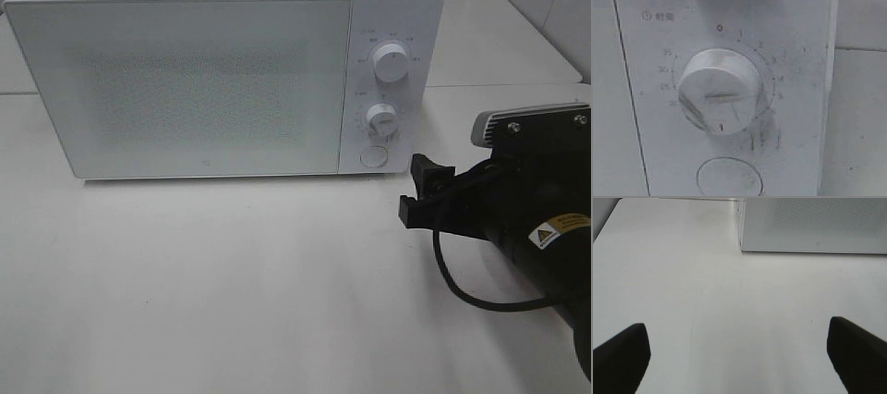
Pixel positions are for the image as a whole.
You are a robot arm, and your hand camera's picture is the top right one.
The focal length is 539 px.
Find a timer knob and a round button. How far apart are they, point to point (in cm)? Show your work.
Timer knob: pixel (721, 87), depth: about 23.3 cm
Round button: pixel (732, 183), depth: about 28.7 cm
Difference in the image plane: about 4.9 cm
Depth difference = 28.7 - 23.3 = 5.4 cm
Total distance = sqrt(difference in the image plane^2 + depth difference^2) = sqrt(4.9^2 + 5.4^2) = 7.3 cm
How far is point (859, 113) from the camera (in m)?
0.427
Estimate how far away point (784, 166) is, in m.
0.277
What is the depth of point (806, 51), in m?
0.238
